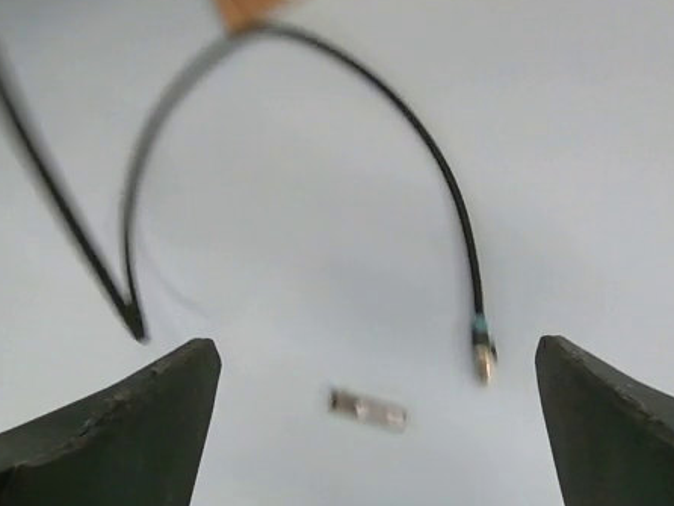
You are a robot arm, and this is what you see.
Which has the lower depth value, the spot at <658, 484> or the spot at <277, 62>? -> The spot at <658, 484>
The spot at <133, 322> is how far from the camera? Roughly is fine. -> About 48 centimeters
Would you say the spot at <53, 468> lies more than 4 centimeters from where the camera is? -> Yep
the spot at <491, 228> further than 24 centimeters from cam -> Yep
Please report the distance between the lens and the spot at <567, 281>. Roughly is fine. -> About 38 centimeters
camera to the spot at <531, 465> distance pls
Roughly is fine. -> About 38 centimeters
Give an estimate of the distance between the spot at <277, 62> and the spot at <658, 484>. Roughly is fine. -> About 42 centimeters
